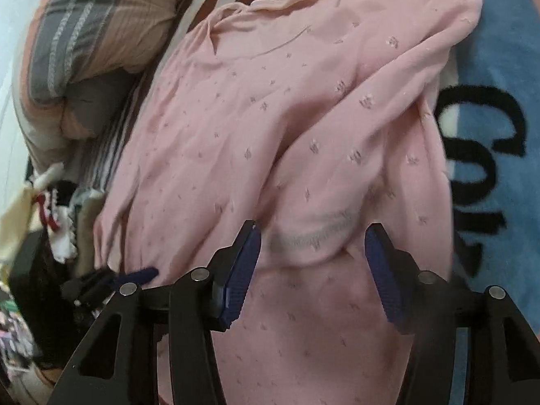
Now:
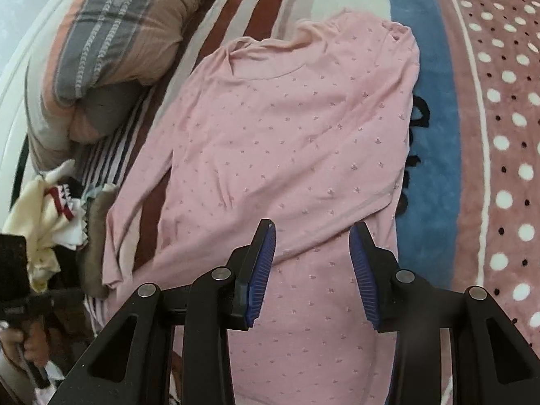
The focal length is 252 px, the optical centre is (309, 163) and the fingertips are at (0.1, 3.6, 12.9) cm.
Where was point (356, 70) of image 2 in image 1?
[385, 31]
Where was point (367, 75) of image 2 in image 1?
[403, 32]
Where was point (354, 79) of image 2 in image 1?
[383, 43]
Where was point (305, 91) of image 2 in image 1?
[304, 73]
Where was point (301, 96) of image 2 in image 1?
[295, 83]
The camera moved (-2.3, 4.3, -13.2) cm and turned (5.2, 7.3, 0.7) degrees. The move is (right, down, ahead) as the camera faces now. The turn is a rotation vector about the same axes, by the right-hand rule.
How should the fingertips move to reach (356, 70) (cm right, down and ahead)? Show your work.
Match in image 1: (385, 31)
Lens distortion: too large to triangulate
Estimated depth: about 29.5 cm
Right of the camera: about 5.8 cm
Down from the camera: about -11.5 cm
From the fingertips = (right, down, depth) - fingertips = (5.8, -11.5, 29.5) - (0.1, 3.6, 12.9) = (5.7, -15.1, 16.6) cm
Between the fingers? no
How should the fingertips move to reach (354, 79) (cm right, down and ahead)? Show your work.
Match in image 1: (383, 43)
Lens distortion: too large to triangulate
Estimated depth: about 29.2 cm
Right of the camera: about 5.5 cm
Down from the camera: about -10.2 cm
From the fingertips = (right, down, depth) - fingertips = (5.5, -10.2, 29.2) - (0.1, 3.6, 12.9) = (5.4, -13.8, 16.3) cm
Between the fingers? no
